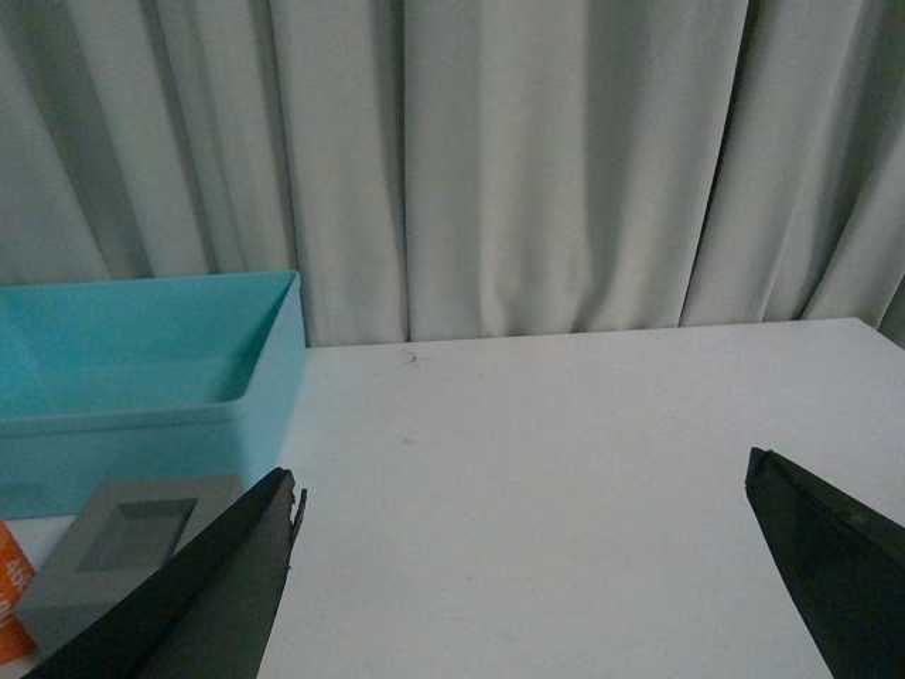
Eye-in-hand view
Along where the gripper points, the separation between its tips and the square-recess cube @ (135, 545) is 0.16 m.
Relative to the end effector, the square-recess cube @ (135, 545) falls on the left.
The vertical component of the square-recess cube @ (135, 545)'s offset from the gripper axis, in the wrist image, is 0.20 m down.
